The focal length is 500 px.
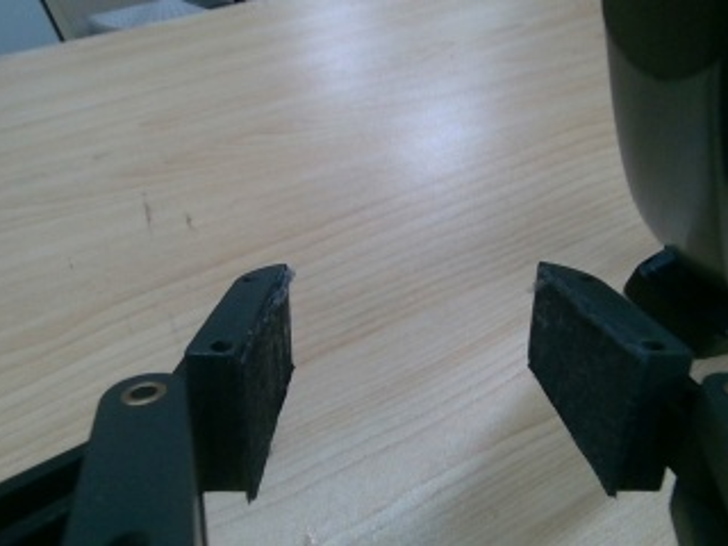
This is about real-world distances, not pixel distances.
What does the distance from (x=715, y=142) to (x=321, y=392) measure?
154 millimetres

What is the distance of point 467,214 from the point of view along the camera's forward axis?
0.881ft

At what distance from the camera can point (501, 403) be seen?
7.66 inches

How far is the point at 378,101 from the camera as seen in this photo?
1.148 feet

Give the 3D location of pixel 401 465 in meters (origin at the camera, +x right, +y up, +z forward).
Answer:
(0.014, -0.070, 0.181)

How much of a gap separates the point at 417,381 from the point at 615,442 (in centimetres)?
13.0

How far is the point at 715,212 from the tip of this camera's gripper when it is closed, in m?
0.08

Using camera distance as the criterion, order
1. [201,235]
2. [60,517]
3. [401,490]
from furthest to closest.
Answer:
1. [201,235]
2. [401,490]
3. [60,517]

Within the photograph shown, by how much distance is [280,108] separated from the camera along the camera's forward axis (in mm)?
350

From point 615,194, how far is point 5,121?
41.3cm

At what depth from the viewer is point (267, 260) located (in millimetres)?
251

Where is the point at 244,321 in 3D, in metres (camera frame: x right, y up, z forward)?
(-0.020, -0.008, 0.081)

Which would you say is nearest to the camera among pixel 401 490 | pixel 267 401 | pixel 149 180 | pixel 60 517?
pixel 60 517

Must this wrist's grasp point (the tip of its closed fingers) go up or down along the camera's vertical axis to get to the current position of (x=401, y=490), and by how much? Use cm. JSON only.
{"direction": "down", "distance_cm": 7.0}

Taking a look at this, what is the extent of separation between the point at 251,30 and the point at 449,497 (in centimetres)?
42.1

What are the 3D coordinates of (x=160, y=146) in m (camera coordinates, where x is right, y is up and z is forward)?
(-0.134, 0.083, 0.323)

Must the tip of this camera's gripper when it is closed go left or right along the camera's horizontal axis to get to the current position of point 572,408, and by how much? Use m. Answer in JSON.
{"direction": "right", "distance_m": 0.029}

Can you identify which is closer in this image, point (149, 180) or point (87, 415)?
point (87, 415)

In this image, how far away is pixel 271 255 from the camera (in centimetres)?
25.4

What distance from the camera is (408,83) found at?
14.41 inches

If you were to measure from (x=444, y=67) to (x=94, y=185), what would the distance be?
26.3cm

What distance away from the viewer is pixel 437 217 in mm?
268

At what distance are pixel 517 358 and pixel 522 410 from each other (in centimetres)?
2.4

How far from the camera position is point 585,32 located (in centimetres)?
41.1

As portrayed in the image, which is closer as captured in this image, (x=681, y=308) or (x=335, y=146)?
(x=681, y=308)

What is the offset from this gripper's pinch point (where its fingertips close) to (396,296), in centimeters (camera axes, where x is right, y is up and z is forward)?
(0.7, -0.4, 11.9)
